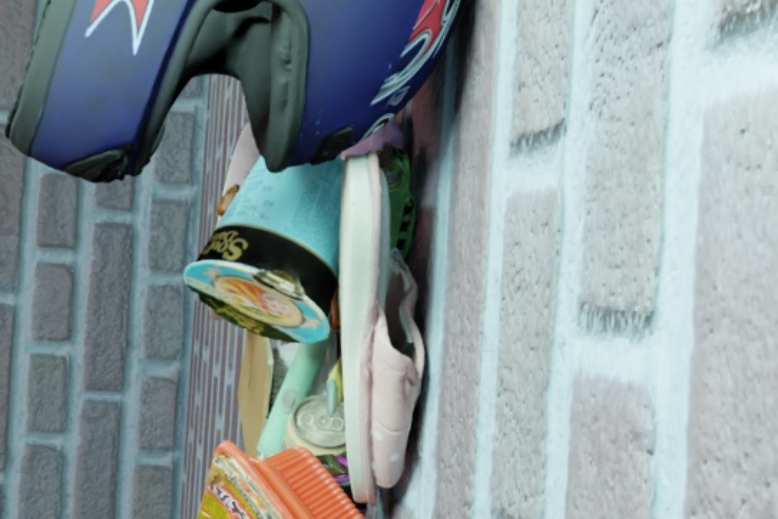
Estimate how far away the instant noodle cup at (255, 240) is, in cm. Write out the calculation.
Edges: (264, 161), (264, 337)
Real size across the view ≈ 12.7 cm
Size in pixels = 337 − 161 = 176 px
Focal length ≈ 1310 px
Distance from the camera = focal length × real size ÷ size in pixels = 1310 × 12.7 ÷ 176 = 94.5 cm
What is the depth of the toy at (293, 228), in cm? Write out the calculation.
Edges: (336, 168), (336, 328)
Real size across the view ≈ 13.2 cm
Size in pixels = 328 − 168 = 160 px
Distance from the camera = focal length × real size ÷ size in pixels = 1310 × 13.2 ÷ 160 = 108.1 cm
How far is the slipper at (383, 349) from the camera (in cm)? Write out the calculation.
Edges: (372, 153), (390, 488)
Real size across the view ≈ 22.6 cm
Size in pixels = √((390 − 372)² + (488 − 153)²) = 335 px
Distance from the camera = focal length × real size ÷ size in pixels = 1310 × 22.6 ÷ 335 = 88.4 cm
